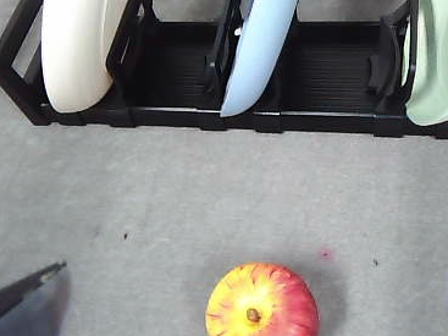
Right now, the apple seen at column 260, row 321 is 8.2 in from the gripper tips.
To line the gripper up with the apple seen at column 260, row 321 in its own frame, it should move 0.3 in left and 5.2 in down.
